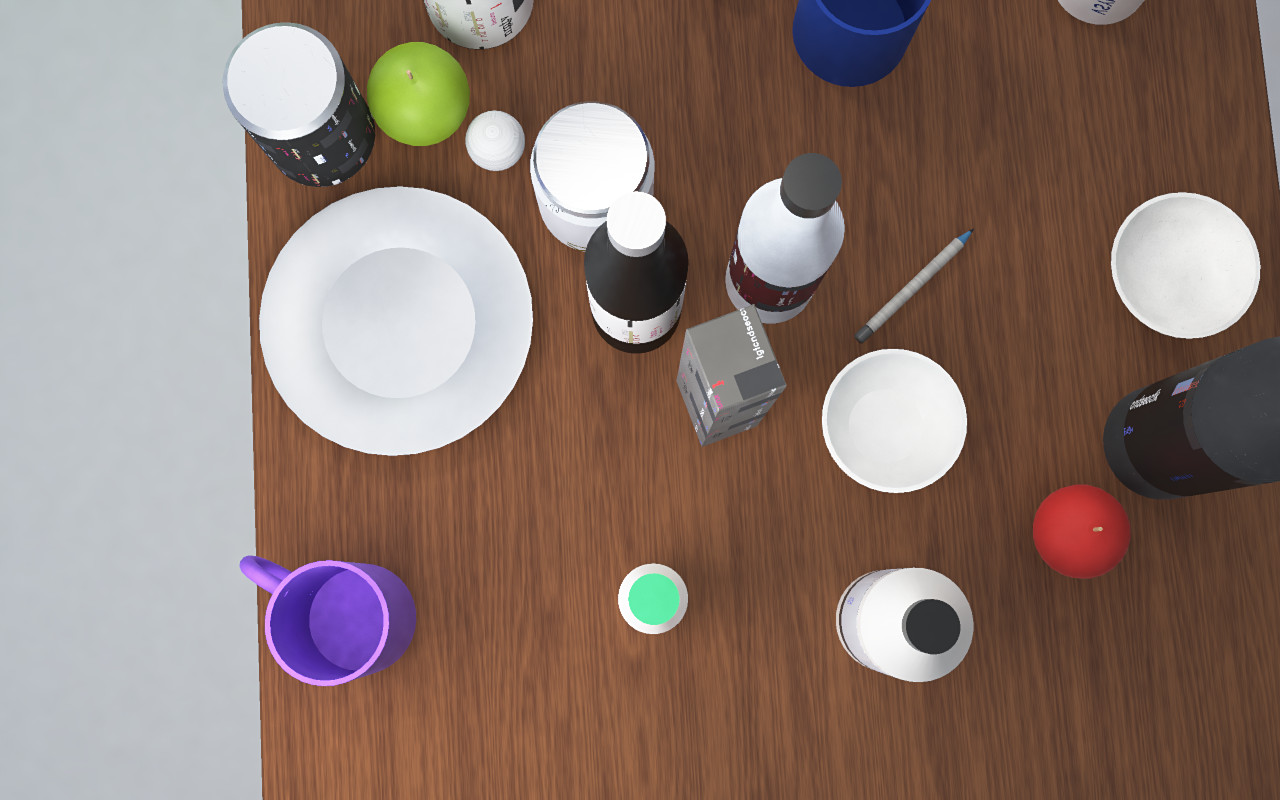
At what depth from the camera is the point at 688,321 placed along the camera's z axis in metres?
0.94

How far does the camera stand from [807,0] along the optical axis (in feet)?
2.94

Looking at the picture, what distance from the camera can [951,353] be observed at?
94.0 centimetres

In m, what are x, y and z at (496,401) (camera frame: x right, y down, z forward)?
(-0.094, 0.001, 0.920)

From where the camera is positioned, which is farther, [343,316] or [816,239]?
[343,316]

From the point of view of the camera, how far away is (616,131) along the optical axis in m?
0.86

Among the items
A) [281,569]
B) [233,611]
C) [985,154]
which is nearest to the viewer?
[281,569]

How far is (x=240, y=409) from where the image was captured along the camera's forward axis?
183.8 centimetres

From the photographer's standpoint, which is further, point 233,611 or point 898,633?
point 233,611

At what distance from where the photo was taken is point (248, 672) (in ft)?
5.88

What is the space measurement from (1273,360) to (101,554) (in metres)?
1.51

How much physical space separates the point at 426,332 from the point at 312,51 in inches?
7.67

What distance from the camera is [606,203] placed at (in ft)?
2.80

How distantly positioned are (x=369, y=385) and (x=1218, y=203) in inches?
22.57

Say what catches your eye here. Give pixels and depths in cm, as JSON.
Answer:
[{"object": "mug", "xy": [334, 618], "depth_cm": 91.1}, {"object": "bottle", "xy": [905, 623], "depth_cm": 77.2}]

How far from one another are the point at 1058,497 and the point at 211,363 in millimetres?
1271

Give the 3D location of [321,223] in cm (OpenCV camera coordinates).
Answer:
(-21.2, -11.8, 93.6)

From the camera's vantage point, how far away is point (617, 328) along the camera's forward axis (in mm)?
860
